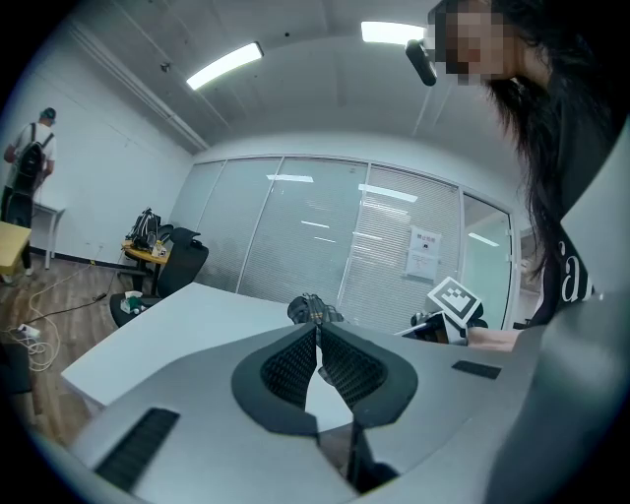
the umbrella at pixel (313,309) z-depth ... 22 cm
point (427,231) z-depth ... 127 cm
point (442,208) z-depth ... 128 cm
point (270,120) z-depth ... 201 cm
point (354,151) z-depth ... 159 cm
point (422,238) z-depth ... 127 cm
